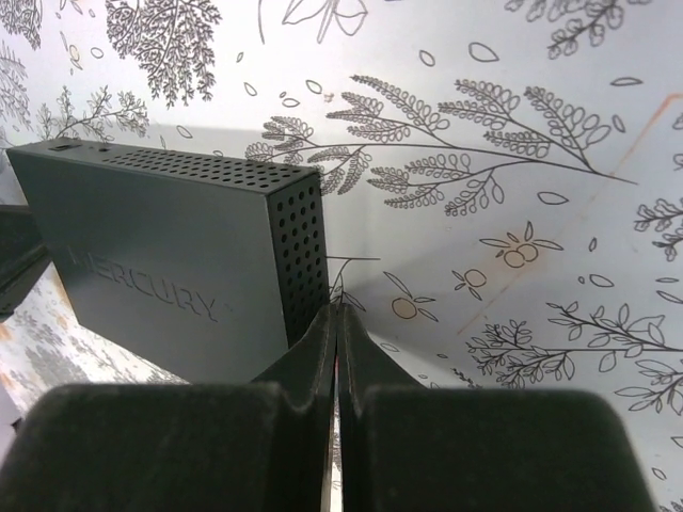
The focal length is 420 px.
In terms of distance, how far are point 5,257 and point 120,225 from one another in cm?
10.5

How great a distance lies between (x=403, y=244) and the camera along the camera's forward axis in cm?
12.7

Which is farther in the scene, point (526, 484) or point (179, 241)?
point (179, 241)

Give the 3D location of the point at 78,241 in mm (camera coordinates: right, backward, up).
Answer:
(-120, -189, 9)

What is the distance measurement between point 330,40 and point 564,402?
10.7 centimetres

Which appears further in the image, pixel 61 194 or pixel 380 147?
pixel 61 194

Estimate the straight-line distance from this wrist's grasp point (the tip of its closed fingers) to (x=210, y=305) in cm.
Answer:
4.7

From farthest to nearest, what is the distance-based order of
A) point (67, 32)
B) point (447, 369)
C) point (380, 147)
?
point (67, 32), point (447, 369), point (380, 147)

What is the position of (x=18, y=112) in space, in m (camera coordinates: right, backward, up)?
(-0.172, -0.220, 0.079)

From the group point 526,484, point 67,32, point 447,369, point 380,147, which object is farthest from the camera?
point 67,32

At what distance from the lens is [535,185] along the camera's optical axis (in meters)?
0.100

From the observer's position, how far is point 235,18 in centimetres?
12.4

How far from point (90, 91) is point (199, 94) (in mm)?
69

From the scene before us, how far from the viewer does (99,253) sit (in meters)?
0.182

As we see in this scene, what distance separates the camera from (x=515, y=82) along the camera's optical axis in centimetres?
9.3

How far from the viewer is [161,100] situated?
0.514ft

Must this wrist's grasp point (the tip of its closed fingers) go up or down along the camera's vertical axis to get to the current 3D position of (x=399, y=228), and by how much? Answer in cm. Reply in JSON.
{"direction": "up", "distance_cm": 2.9}

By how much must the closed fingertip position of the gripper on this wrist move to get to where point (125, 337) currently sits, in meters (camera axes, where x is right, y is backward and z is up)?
(-0.107, -0.059, -0.019)

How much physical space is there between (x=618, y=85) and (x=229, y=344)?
139 mm

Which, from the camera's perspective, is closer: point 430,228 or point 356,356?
point 356,356

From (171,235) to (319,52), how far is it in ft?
0.259

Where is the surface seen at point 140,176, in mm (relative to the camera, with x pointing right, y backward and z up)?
(-69, -143, 29)

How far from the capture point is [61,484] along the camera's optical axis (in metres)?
0.030

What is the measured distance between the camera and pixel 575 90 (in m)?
0.087

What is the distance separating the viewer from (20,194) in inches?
10.46

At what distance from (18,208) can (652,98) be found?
0.274 m

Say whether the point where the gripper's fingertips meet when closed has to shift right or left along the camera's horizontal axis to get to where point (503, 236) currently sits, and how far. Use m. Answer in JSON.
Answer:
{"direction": "right", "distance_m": 0.044}
